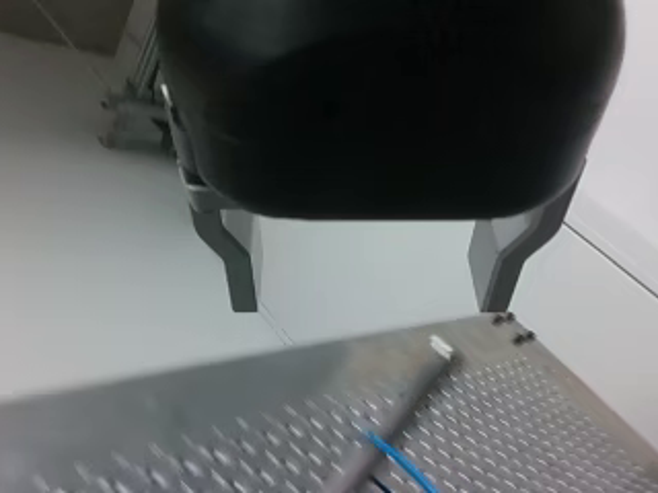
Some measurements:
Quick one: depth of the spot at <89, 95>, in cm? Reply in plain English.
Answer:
The z-distance from the camera to the spot at <89, 95> is 223.3 cm.
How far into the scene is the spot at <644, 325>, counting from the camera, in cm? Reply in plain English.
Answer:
The spot at <644, 325> sits 105.0 cm from the camera.
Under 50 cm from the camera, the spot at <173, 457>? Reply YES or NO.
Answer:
YES
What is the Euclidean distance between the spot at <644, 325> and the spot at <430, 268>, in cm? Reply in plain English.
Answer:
Measured point to point, the spot at <644, 325> and the spot at <430, 268> are 42.4 cm apart.
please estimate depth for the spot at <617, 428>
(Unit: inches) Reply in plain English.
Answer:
In camera coordinates, the spot at <617, 428> has a depth of 24.4 in.
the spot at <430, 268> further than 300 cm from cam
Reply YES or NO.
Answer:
NO
